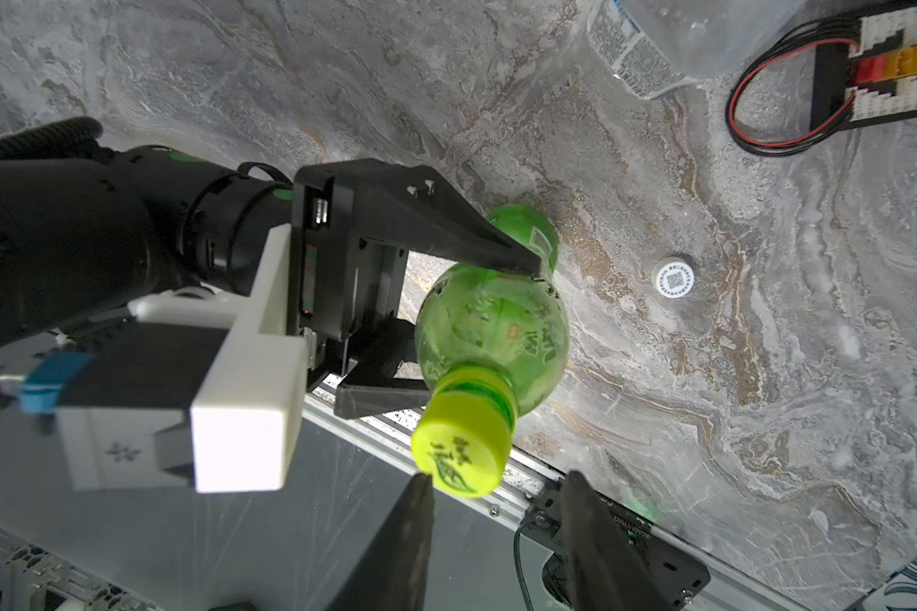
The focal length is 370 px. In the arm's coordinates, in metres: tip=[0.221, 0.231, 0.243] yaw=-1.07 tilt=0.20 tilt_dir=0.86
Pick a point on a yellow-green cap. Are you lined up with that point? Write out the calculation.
Yellow-green cap: at (460, 447)
Where the gripper would land: (504, 464)
Offset right in the picture ≈ -0.013 m
Offset up in the picture ≈ 0.004 m
Picture right, in the arm's axes = (cos(yaw), sin(yaw)) = (cos(-1.07), sin(-1.07)) = (0.480, -0.877)
Picture up, in the arm's axes = (-sin(yaw), cos(yaw)) = (0.877, 0.480)
Move = offset right × picture right + offset up × picture up = -0.013 × (0.480, -0.877) + 0.004 × (0.877, 0.480) = (-0.003, 0.013) m
Target = tip + move = (0.221, 0.231) + (-0.003, 0.013) = (0.218, 0.244) m
Distance to move = √((-0.003)² + 0.013²) = 0.013 m
Lined up (within 0.02 m)? 0.013 < 0.02, so yes
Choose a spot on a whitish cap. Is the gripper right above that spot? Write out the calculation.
Whitish cap: at (673, 278)
Where the gripper would land: (504, 464)
Offset right in the picture ≈ 0.125 m
Offset up in the picture ≈ -0.002 m
Picture right, in the arm's axes = (cos(yaw), sin(yaw)) = (cos(-1.07), sin(-1.07)) = (0.480, -0.877)
Picture up, in the arm's axes = (-sin(yaw), cos(yaw)) = (0.877, 0.480)
Move = offset right × picture right + offset up × picture up = 0.125 × (0.480, -0.877) + (-0.002) × (0.877, 0.480) = (0.058, -0.111) m
Target = tip + move = (0.221, 0.231) + (0.058, -0.111) = (0.279, 0.120) m
Distance to move = √(0.058² + (-0.111)²) = 0.125 m
Lined up (within 0.02 m)? 0.125 ≥ 0.02, so no
